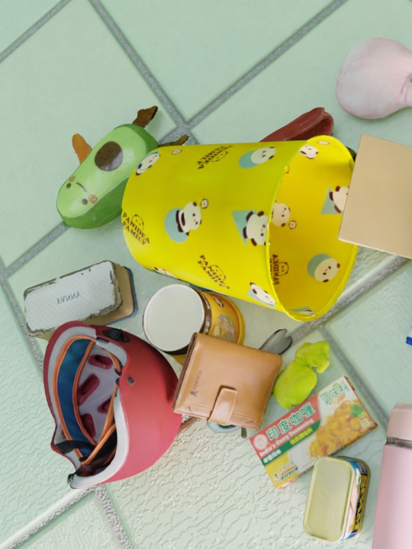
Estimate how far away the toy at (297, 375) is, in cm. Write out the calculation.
Opposite edges: (325, 341), (279, 405)
True size ≈ 10.5 cm
Size in pixels = √((325 − 279)² + (405 − 341)²) = 79 px
Focal length ≈ 700 px
Depth = focal length × true size ÷ size in pixels = 700 × 10.5 ÷ 79 = 93.0 cm
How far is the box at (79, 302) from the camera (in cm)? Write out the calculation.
Opposite edges: (24, 313), (133, 285)
True size ≈ 17.5 cm
Size in pixels = √((133 − 24)² + (313 − 285)²) = 113 px
Depth = focal length × true size ÷ size in pixels = 700 × 17.5 ÷ 113 = 108.4 cm
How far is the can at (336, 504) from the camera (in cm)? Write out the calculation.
Opposite edges: (344, 456), (329, 542)
True size ≈ 10.7 cm
Size in pixels = √((344 − 329)² + (542 − 456)²) = 87 px
Depth = focal length × true size ÷ size in pixels = 700 × 10.7 ÷ 87 = 86.1 cm
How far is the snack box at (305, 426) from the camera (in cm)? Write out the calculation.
Opposite edges: (262, 463), (361, 400)
True size ≈ 15.4 cm
Size in pixels = √((361 − 262)² + (463 − 400)²) = 117 px
Depth = focal length × true size ÷ size in pixels = 700 × 15.4 ÷ 117 = 92.1 cm
